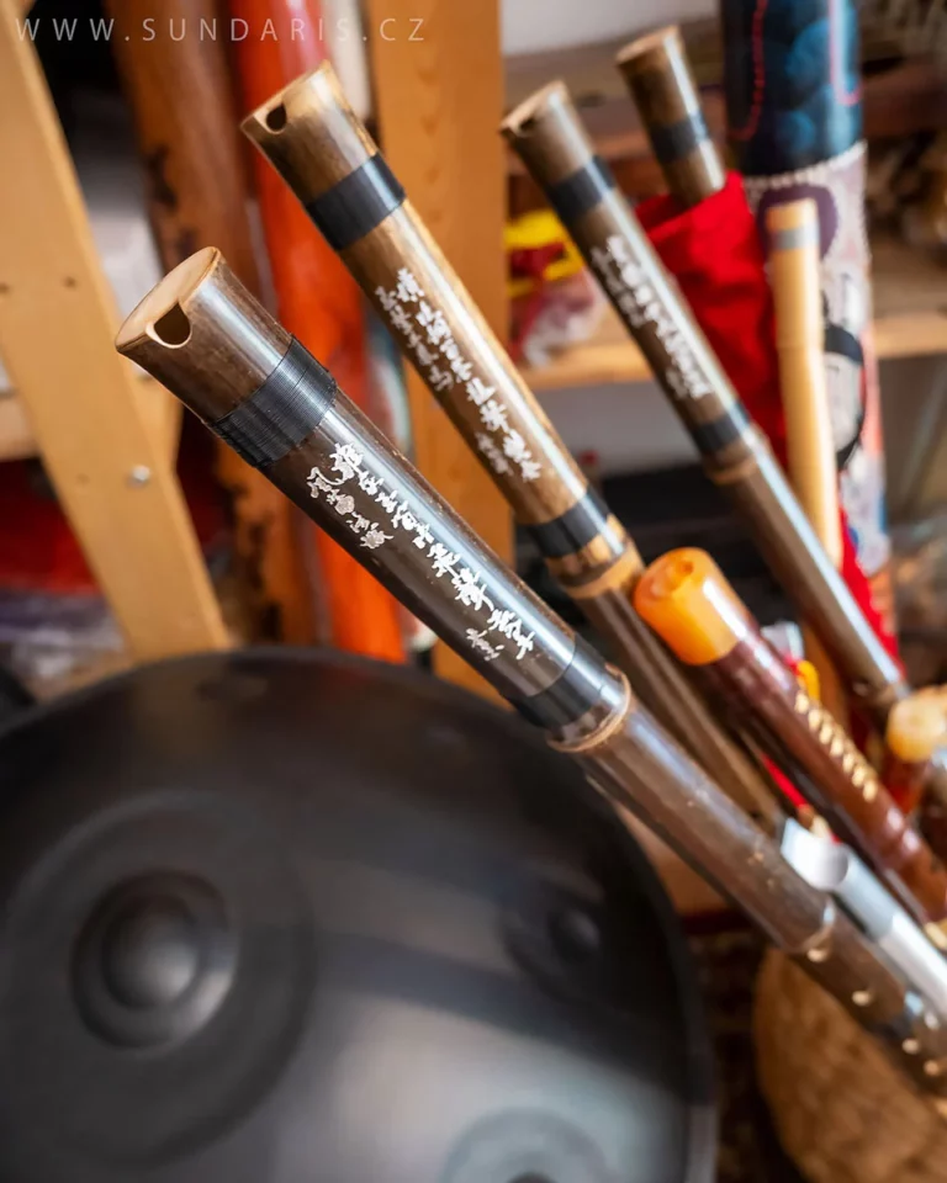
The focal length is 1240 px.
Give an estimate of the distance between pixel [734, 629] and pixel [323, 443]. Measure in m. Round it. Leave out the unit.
0.20
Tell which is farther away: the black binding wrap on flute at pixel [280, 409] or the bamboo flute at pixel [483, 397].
bamboo flute
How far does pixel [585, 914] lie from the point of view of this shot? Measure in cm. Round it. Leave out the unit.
54
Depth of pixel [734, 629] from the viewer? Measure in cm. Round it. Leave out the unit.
47
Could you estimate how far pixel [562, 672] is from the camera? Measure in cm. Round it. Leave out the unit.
41
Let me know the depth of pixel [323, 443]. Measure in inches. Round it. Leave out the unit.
13
